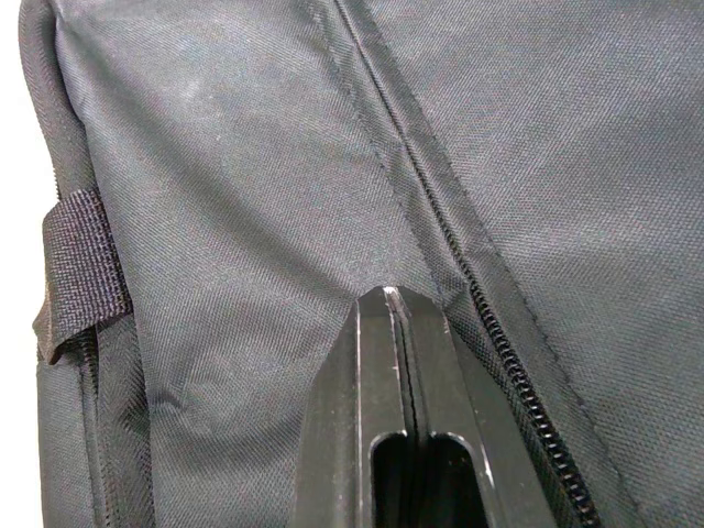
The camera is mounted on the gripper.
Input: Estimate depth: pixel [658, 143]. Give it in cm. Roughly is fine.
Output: About 9 cm.
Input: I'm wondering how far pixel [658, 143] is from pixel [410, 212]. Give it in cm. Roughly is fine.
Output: I get 6 cm.
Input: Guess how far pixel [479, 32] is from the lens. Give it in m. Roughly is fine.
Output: 0.11 m or so.
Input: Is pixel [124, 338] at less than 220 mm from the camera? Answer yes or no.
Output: Yes
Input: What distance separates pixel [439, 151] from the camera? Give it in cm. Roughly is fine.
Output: Looks like 10 cm.
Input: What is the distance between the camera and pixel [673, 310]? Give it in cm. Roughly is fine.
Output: Around 8 cm.
